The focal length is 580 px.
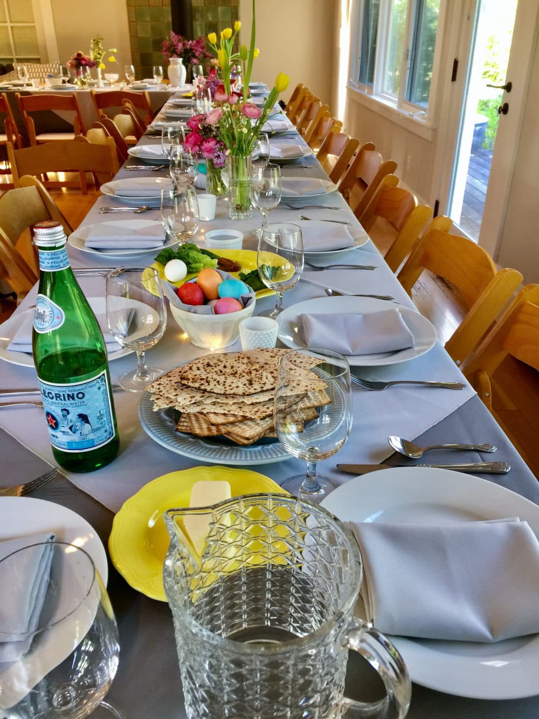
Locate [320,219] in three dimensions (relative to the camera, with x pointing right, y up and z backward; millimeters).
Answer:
(161, 437, -1806)

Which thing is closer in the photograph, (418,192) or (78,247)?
(78,247)

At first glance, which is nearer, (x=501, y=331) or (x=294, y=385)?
(x=294, y=385)

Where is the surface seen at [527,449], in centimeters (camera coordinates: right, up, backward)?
(91, -32, -204)

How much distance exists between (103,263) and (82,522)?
95 cm

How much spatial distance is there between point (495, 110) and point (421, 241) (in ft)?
8.86

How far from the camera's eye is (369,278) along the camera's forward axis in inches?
54.3

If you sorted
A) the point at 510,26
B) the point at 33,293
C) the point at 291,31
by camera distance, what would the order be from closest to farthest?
the point at 33,293 < the point at 510,26 < the point at 291,31

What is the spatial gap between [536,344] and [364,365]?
353mm

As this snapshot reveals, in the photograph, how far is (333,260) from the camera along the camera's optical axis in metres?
1.49

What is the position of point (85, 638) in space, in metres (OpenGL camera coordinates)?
(-0.13, -0.19, -0.40)

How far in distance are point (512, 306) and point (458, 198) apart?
337 cm

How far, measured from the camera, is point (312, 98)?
4.96 m

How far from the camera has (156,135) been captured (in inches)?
130

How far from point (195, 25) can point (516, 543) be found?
28.2 ft

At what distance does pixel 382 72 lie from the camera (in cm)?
615

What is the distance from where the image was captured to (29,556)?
45cm

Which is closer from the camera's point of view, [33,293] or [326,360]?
[326,360]

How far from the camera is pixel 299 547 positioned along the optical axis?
0.50 meters

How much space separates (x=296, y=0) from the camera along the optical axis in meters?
7.91

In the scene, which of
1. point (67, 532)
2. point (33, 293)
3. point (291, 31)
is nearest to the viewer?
point (67, 532)

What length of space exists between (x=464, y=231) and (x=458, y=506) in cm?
370

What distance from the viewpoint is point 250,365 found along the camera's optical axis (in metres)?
0.82
